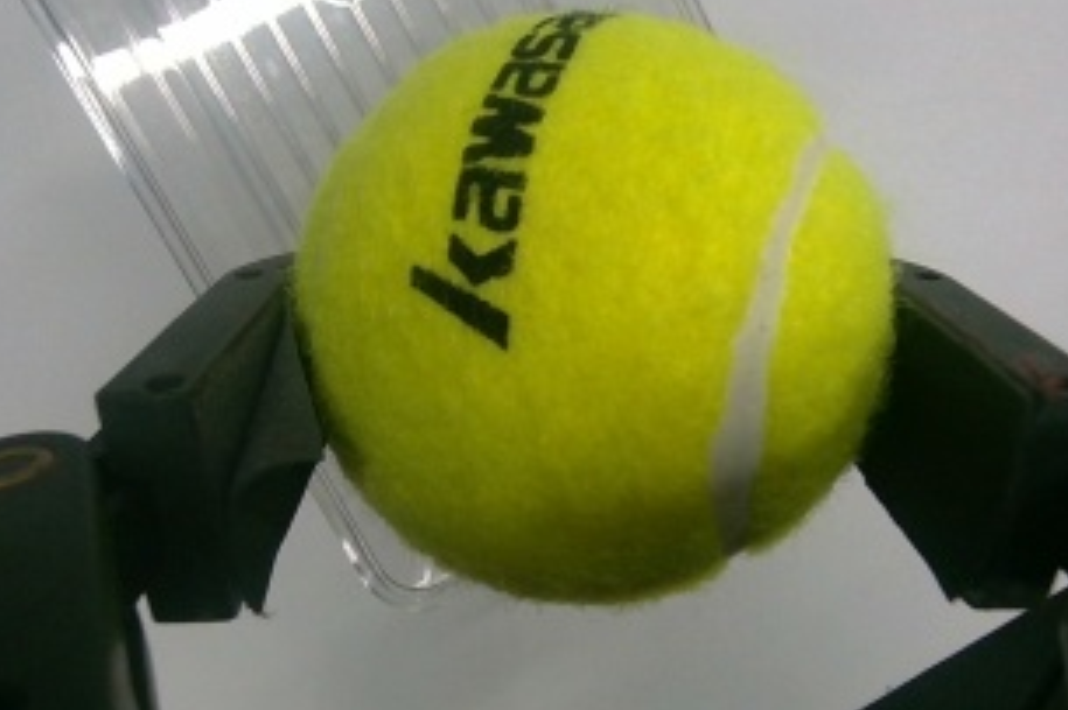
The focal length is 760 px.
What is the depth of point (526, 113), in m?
0.077
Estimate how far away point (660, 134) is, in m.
0.074
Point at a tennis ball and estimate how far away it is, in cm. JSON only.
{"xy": [593, 260], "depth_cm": 7.1}
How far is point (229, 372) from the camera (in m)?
0.080
